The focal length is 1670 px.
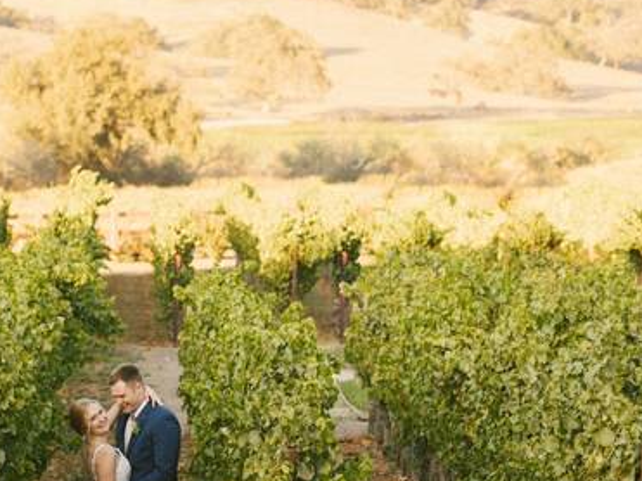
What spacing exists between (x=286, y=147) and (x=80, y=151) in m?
15.8

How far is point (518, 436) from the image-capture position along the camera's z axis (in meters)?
11.4

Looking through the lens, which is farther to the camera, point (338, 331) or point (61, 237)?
point (338, 331)

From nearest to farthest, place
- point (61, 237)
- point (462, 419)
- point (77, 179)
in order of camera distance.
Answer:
point (462, 419) < point (61, 237) < point (77, 179)

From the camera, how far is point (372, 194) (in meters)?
50.8

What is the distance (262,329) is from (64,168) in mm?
50758

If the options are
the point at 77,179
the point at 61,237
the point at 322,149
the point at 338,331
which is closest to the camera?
the point at 61,237

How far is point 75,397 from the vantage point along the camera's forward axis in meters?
23.4

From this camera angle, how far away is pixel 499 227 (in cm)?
3050

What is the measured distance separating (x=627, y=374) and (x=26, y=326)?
421cm

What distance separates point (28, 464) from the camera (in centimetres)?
1088

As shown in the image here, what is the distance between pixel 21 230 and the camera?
142 feet

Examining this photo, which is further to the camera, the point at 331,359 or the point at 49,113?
the point at 49,113

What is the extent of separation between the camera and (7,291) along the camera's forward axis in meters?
14.2

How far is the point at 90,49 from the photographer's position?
62.1 m

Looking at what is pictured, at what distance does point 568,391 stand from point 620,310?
2839 millimetres

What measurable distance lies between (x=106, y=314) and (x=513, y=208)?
16.3 m

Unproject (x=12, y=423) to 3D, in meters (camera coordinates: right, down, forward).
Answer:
(-1.92, 1.14, 10.38)

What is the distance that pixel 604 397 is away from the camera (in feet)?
34.5

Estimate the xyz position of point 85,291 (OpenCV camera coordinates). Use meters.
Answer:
(-2.99, 0.66, 21.18)

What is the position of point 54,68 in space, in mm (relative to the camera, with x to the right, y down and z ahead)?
(-9973, -6454, 62025)

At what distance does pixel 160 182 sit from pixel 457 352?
51.8 metres

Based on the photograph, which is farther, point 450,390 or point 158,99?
point 158,99
